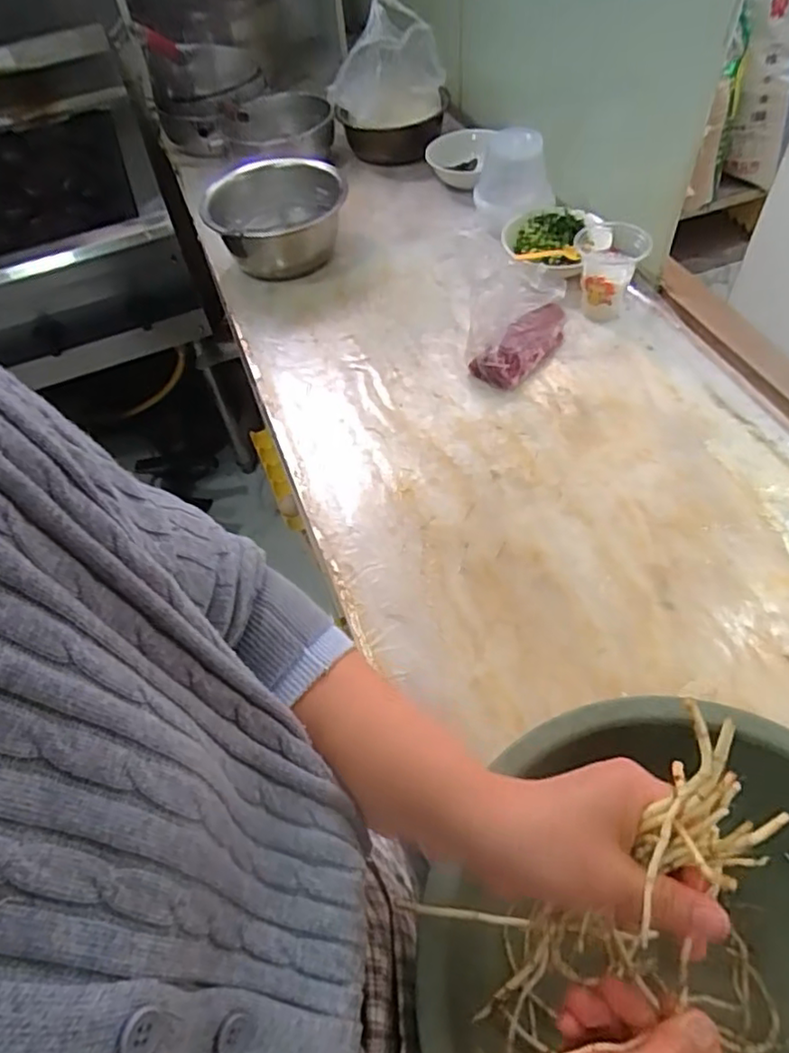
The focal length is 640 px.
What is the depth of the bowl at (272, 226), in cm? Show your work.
Endpoints: (199, 207), (342, 207)
Real span ≈ 21.4 cm
Span in the image = 342 − 199 = 143 px
Depth = focal length × real span ÷ span in the image = 640 × 21.4 ÷ 143 = 95.8 cm
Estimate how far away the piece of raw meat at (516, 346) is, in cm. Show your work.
Endpoints: (480, 381), (561, 307)
Real span ≈ 13.4 cm
Span in the image = √((561 − 480)² + (381 − 307)²) = 110 px
Depth = focal length × real span ÷ span in the image = 640 × 13.4 ÷ 110 = 78.0 cm
